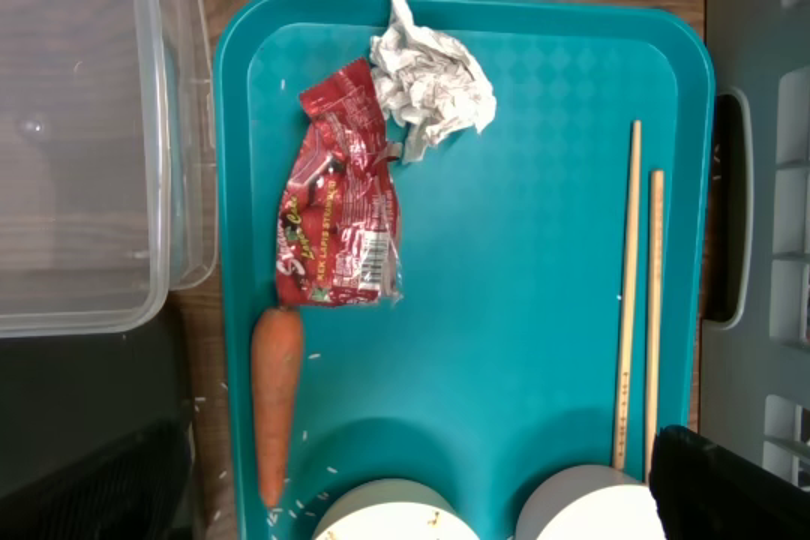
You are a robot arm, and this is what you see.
gripper too close to the carrot. which way should it move sideways, left or right?
Answer: right
Which direction, right or left, gets the carrot over to the foil ball?
Answer: right
To drag the carrot across to the foil ball, does it go up or down in the image?
Answer: up
